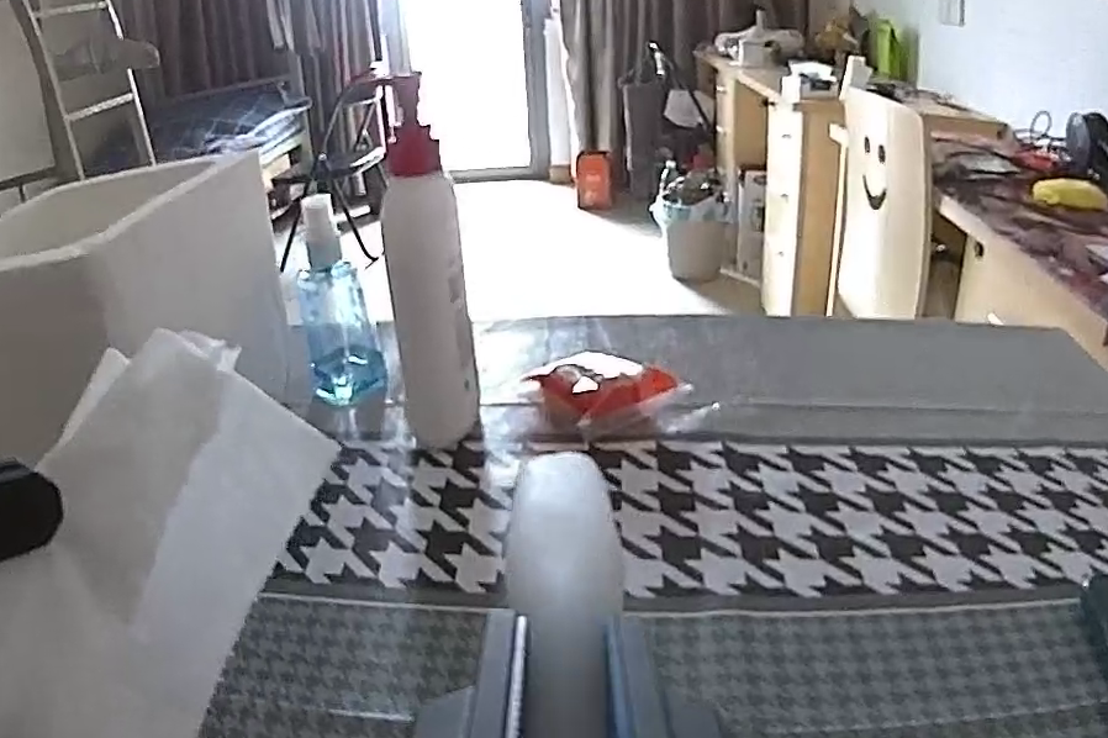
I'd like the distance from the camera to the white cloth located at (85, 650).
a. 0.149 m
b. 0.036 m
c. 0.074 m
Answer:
a.
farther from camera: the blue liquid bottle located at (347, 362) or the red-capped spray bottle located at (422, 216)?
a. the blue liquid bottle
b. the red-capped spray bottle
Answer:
a.
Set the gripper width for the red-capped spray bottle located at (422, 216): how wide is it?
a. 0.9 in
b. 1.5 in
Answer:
b.
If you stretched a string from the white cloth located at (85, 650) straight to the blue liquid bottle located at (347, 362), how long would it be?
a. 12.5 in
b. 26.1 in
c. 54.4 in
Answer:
a.
